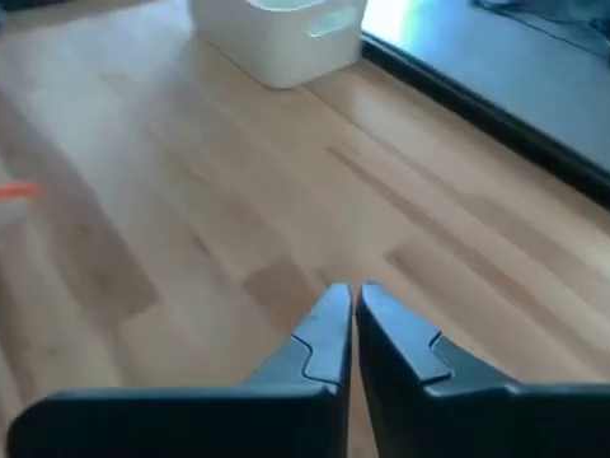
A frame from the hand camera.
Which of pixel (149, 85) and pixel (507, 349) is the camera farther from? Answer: Pixel (149, 85)
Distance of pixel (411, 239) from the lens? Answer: ~301 millimeters
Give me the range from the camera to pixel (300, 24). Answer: ~366 millimeters
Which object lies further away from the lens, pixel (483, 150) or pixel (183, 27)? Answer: Pixel (183, 27)
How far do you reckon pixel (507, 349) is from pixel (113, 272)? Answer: ~255 millimeters
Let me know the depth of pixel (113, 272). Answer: ~272 millimeters
